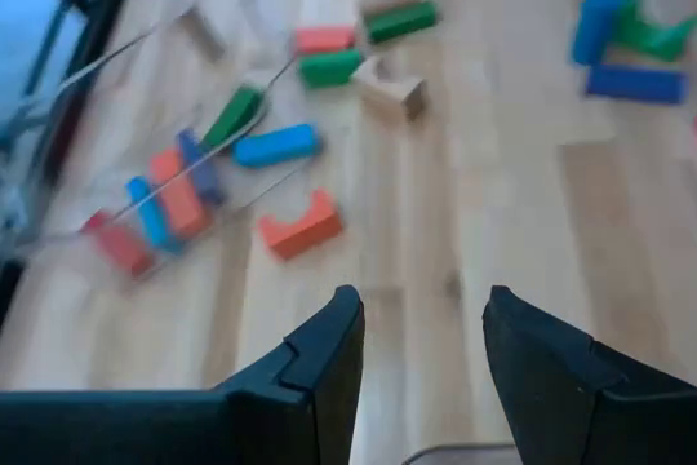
to reach the smooth green cylinder near [325, 69] the gripper should move how much each direction in its frame
A: right: 3 inches; up: 3 inches; forward: 13 inches
B: right: 3 inches; down: 3 inches; forward: 13 inches
C: left: 3 inches; down: 3 inches; forward: 13 inches
D: left: 3 inches; up: 3 inches; forward: 13 inches
D: left: 3 inches; up: 3 inches; forward: 13 inches
